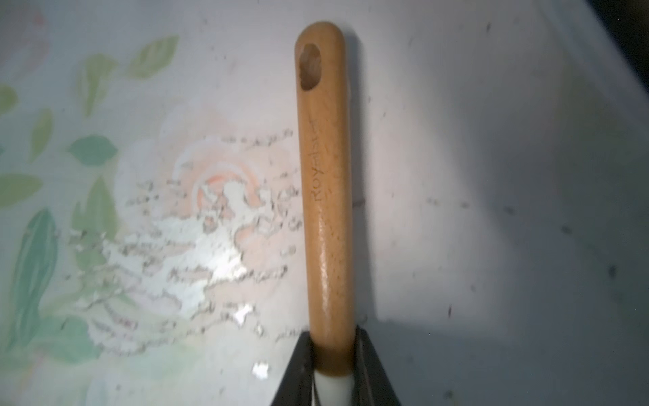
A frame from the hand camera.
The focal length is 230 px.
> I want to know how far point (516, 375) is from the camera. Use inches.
3.5 in
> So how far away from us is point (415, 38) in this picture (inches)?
3.9 in
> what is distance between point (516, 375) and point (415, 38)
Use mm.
135 mm
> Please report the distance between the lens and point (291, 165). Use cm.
10.1 cm
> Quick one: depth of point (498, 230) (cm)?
9.3 cm
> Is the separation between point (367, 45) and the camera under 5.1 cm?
no
